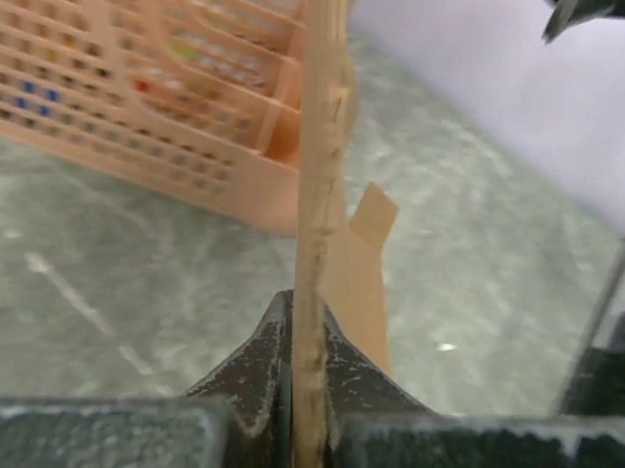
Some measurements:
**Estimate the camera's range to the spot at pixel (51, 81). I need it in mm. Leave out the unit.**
457

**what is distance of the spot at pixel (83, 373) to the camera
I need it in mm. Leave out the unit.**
401

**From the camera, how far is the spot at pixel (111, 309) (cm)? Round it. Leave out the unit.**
44

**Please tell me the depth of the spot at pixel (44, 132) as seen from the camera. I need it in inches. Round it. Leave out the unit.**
20

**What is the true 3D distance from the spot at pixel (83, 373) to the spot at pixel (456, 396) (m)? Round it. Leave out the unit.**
0.32

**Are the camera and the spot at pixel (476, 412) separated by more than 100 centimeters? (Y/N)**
N

